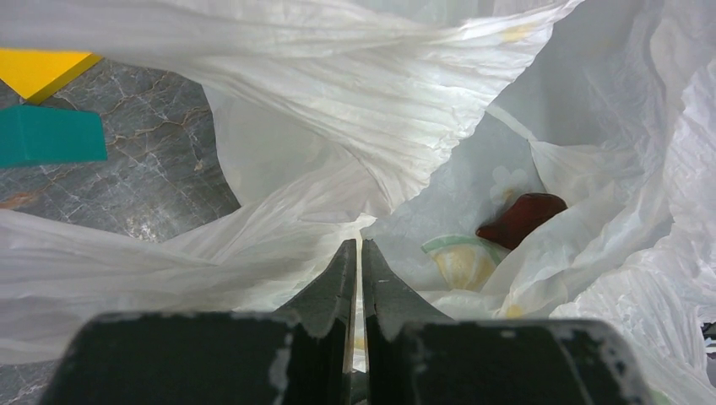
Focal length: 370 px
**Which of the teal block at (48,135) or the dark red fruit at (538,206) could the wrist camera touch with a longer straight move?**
the dark red fruit

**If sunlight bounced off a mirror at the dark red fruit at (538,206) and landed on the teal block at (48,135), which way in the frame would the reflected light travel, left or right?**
left

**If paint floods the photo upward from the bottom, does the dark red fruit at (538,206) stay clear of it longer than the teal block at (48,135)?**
no

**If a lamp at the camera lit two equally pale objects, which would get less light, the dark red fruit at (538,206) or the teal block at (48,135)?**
the dark red fruit

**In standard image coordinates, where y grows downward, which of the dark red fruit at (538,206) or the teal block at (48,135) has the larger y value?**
the dark red fruit

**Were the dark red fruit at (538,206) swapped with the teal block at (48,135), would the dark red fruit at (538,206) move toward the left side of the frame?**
yes

